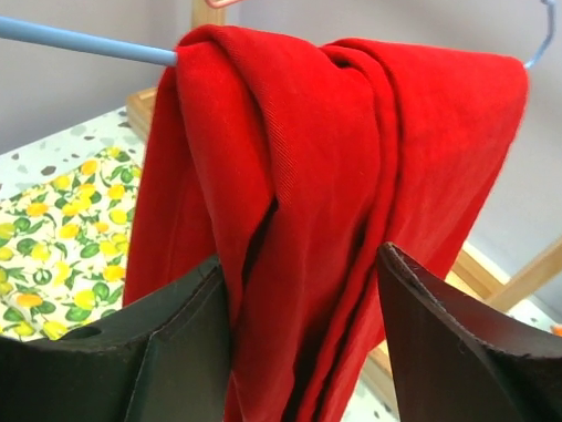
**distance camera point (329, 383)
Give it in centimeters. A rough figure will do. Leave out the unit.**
16

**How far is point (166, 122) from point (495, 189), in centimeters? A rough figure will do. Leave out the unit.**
60

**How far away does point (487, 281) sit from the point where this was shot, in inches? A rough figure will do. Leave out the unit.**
23

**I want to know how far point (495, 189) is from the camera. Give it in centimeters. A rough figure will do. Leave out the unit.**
62

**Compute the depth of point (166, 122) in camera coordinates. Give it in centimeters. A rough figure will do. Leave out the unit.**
13

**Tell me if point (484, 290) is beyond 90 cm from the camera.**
No.

